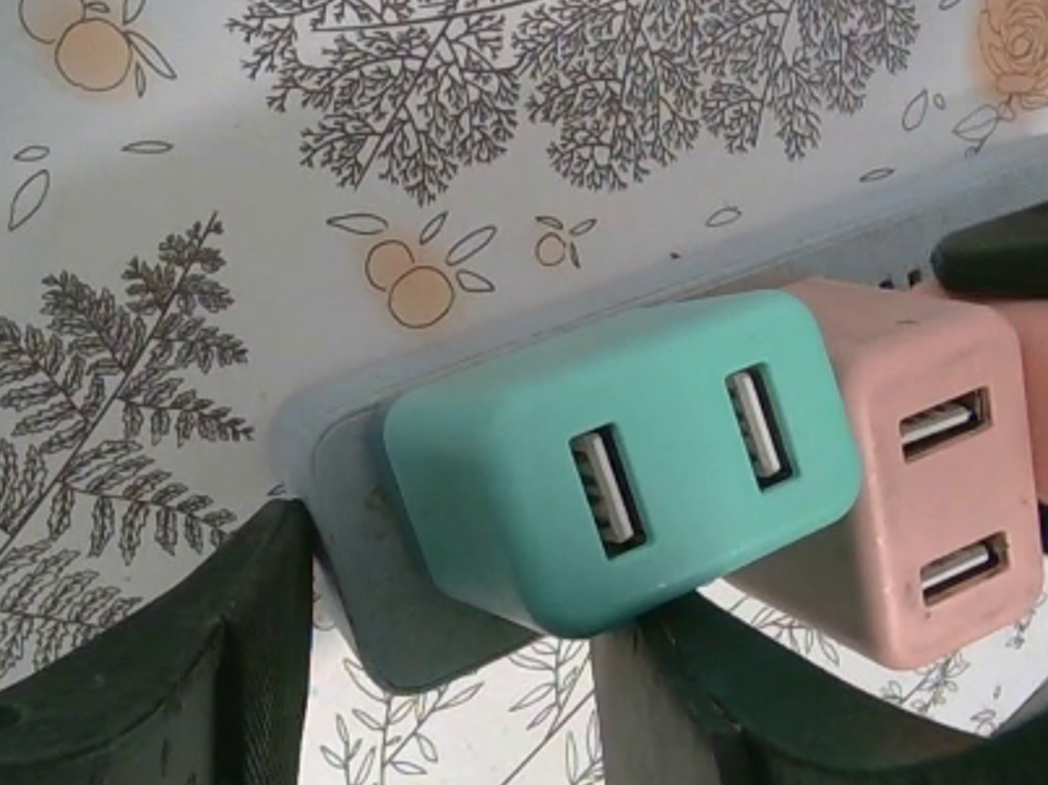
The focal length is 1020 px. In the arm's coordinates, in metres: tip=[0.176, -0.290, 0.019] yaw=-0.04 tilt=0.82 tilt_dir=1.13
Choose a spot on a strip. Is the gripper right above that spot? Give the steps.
Strip: pixel (358, 585)
Spot straight below the gripper: (398, 498)
Offset right in the picture ~ -0.016 m
Offset up in the picture ~ -0.004 m
Picture right, in the arm's axes = (cos(yaw), sin(yaw)) = (cos(-0.04), sin(-0.04)) = (0.999, -0.040)
Picture up, in the arm's axes = (-sin(yaw), cos(yaw)) = (0.040, 0.999)
Move = offset right * picture right + offset up * picture up = -0.016 * (0.999, -0.040) + (-0.004) * (0.040, 0.999) = (-0.016, -0.003) m
Target = tip + move = (0.176, -0.290) + (-0.016, -0.003) = (0.160, -0.293) m
Distance to move = sqrt((-0.016)**2 + (-0.003)**2) = 0.016 m
Lined up (within 0.02 m)? 0.016 < 0.02, so yes
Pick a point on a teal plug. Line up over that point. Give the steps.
Teal plug: pixel (619, 457)
Spot straight below the gripper: (398, 498)
Offset right in the picture ~ -0.003 m
Offset up in the picture ~ 0.021 m
Picture right, in the arm's axes = (cos(yaw), sin(yaw)) = (cos(-0.04), sin(-0.04)) = (0.999, -0.040)
Picture up, in the arm's axes = (-sin(yaw), cos(yaw)) = (0.040, 0.999)
Move = offset right * picture right + offset up * picture up = -0.003 * (0.999, -0.040) + 0.021 * (0.040, 0.999) = (-0.002, 0.021) m
Target = tip + move = (0.176, -0.290) + (-0.002, 0.021) = (0.174, -0.269) m
Distance to move = sqrt((-0.002)**2 + 0.021**2) = 0.021 m
Already lined up (within 0.02 m)? 0.021 >= 0.02, so no
